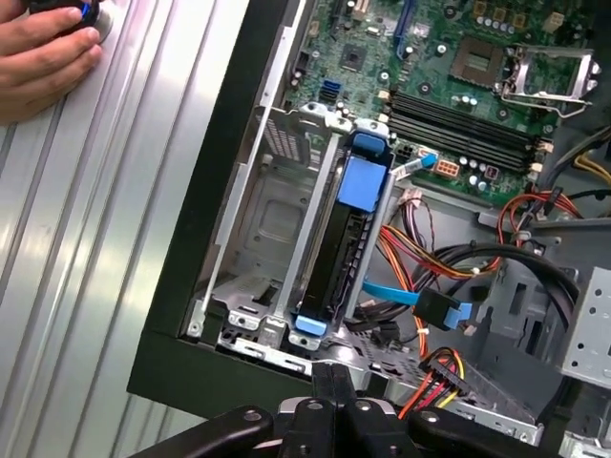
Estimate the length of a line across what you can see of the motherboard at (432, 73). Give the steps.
Physical size ~ 23.8 cm
Opposite edges: (306, 36), (561, 111)
Size in the image = sqrt((561 - 306)**2 + (111 - 36)**2) = 266 px
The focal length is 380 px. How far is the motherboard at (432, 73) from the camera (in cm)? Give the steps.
Depth = focal length * physical size / size in the image = 380 * 23.8 / 266 = 34.0 cm
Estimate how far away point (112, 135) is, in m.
0.37
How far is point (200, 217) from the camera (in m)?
0.19
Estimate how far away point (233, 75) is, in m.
0.19
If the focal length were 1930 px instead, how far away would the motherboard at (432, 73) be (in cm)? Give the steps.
Depth = focal length * physical size / size in the image = 1930 * 23.8 / 266 = 172.7 cm
